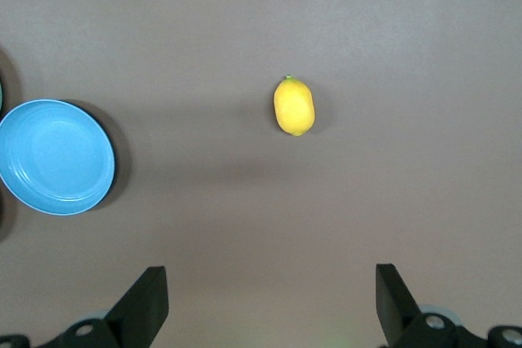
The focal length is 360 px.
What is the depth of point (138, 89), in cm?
57.7
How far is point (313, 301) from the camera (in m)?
0.65
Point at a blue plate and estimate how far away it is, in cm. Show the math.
Position in the image: (56, 150)
Endpoints: (57, 100), (57, 214)
Size in the image = 214 - 100 = 114 px
Actual size ≈ 19.5 cm
Distance = focal length · actual size / size in the image = 360 · 19.5 / 114 = 61.6 cm
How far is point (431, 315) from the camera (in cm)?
10.9
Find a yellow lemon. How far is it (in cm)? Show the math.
Position in the image: (292, 97)
Endpoints: (288, 75), (298, 135)
Size in the image = √((298 - 288)² + (135 - 75)²) = 61 px
Actual size ≈ 9.3 cm
Distance = focal length · actual size / size in the image = 360 · 9.3 / 61 = 54.9 cm
